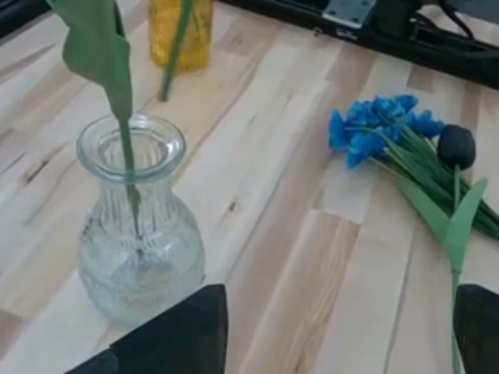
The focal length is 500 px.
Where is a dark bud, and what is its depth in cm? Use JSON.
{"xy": [459, 143], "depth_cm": 45.2}
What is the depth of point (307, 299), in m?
0.361
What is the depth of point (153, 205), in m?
0.257
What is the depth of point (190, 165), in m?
0.433
